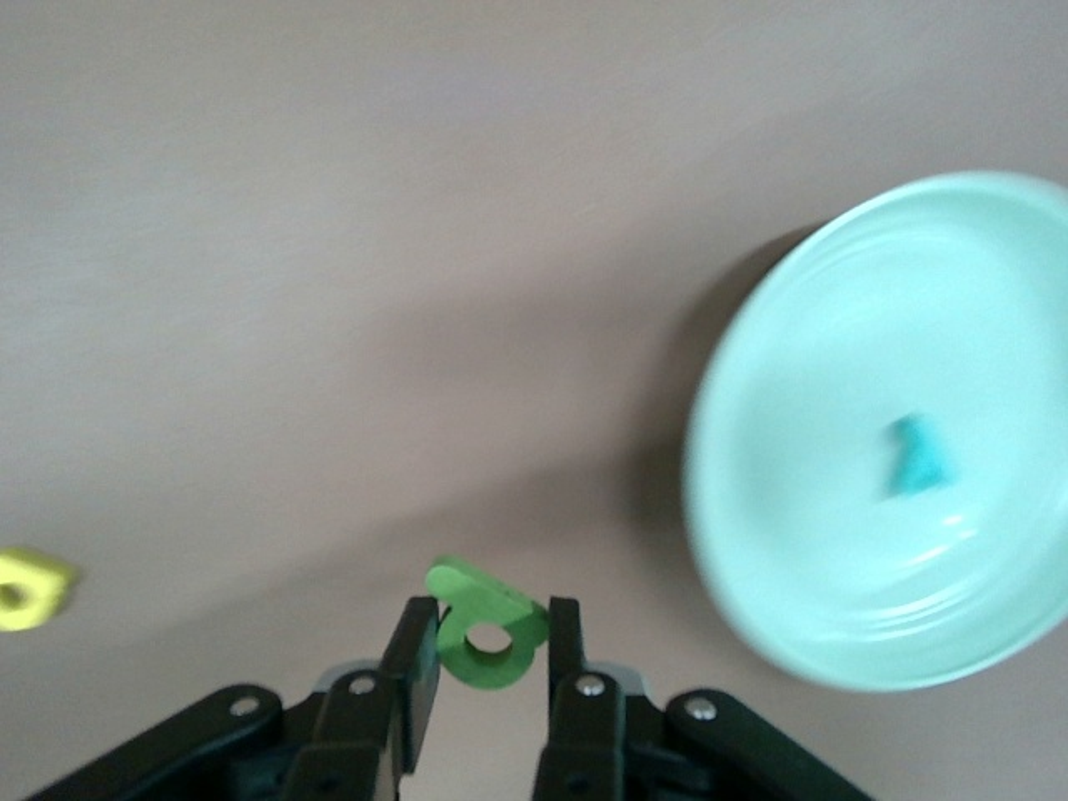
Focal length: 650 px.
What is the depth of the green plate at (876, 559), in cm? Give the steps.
True size ≈ 19.2 cm
Opposite edges: (876, 199), (876, 690)
Apparent size = 690 - 199 = 491 px
Distance = focal length * true size / apparent size = 650 * 19.2 / 491 = 25.4 cm
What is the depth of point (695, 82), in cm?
22.8
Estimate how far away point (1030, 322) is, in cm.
25.8
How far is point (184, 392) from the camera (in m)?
0.222
